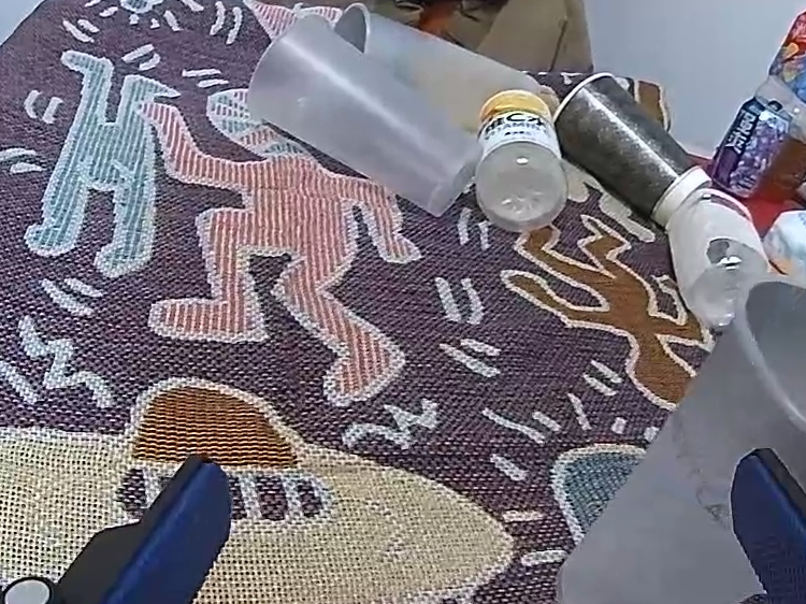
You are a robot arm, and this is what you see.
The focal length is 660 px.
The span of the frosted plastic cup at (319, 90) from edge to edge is 6.9 cm.
